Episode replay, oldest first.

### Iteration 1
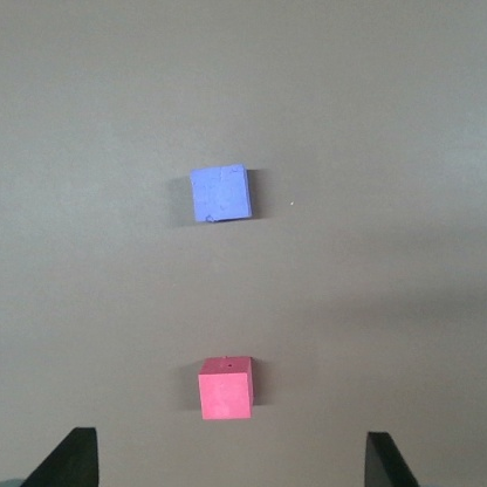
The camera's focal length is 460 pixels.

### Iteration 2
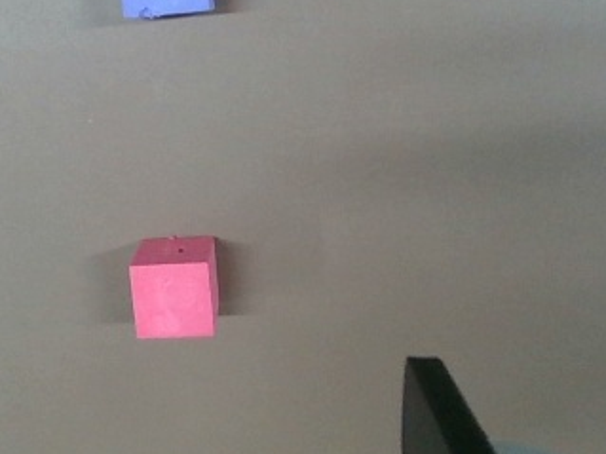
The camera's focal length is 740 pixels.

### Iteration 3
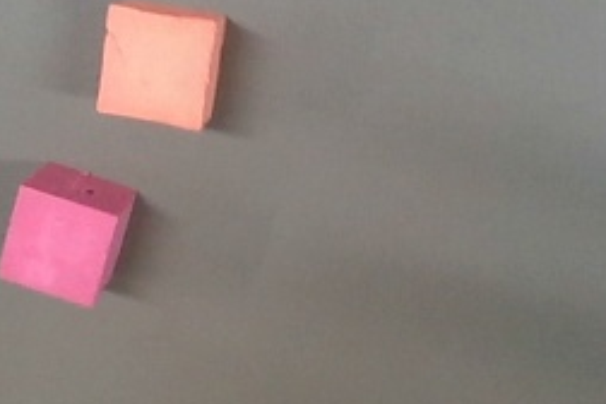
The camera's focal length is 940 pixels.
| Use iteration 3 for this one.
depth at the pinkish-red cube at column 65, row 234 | 53.7 centimetres |
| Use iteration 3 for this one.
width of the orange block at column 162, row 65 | 6.7 centimetres |
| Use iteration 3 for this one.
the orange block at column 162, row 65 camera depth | 51.3 centimetres |
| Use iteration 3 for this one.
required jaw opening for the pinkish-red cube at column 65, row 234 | 6.6 centimetres |
